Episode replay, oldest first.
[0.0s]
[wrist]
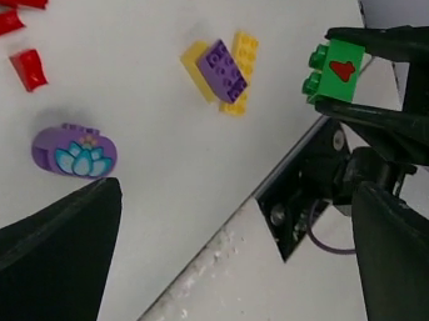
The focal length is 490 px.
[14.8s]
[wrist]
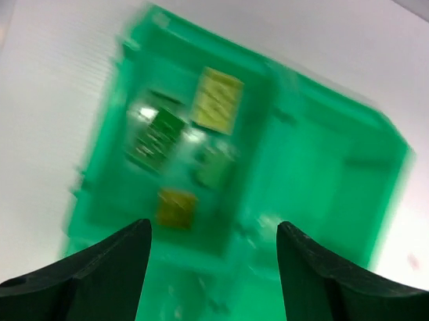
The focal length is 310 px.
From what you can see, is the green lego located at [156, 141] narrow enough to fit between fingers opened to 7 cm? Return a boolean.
True

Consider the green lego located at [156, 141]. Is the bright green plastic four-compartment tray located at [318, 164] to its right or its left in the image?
right

